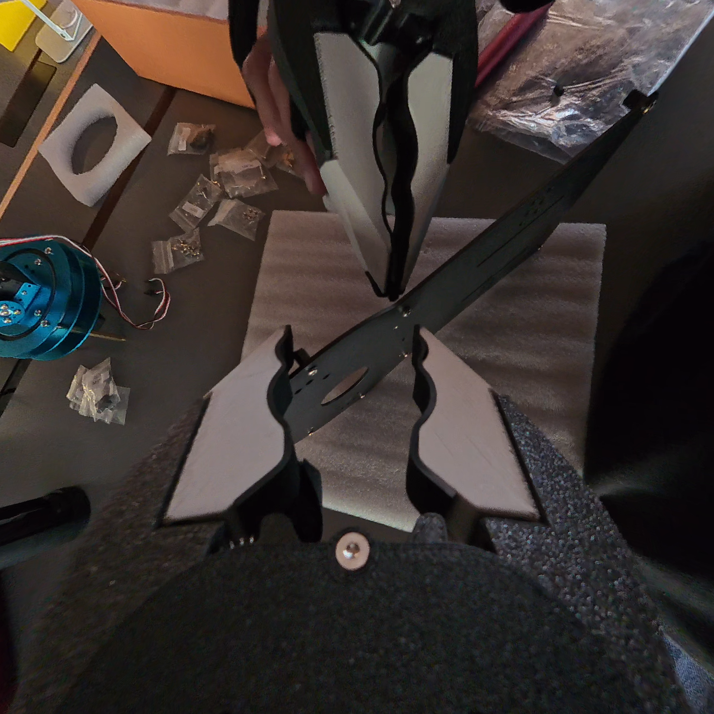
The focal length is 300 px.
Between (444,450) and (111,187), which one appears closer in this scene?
(444,450)

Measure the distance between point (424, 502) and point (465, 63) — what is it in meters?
0.18

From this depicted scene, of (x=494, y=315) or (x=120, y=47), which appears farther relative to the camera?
(x=120, y=47)

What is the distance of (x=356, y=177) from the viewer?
0.13m

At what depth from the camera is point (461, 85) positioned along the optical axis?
0.14 m

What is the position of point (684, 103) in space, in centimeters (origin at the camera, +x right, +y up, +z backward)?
(27.7, 21.5, -25.4)

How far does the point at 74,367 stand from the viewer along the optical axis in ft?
1.16

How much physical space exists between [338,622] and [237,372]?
0.08 metres

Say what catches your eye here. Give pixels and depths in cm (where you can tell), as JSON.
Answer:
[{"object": "long black metal plate", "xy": [502, 247]}, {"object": "clear bag", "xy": [579, 77]}, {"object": "orange box", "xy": [174, 42], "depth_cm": 30.4}, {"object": "grey foam sheet", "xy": [309, 270], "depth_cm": 30.4}]

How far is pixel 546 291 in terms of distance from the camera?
25.5 cm

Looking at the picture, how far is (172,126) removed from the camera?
14.62 inches

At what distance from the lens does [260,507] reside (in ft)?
0.22

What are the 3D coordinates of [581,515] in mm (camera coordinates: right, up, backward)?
(46, -32, -61)

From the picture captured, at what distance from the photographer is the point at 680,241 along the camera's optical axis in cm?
24.1

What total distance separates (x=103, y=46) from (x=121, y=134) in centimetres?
18.4

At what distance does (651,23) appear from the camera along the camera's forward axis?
0.27m

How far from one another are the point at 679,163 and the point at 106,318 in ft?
1.91

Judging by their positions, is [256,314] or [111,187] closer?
[256,314]
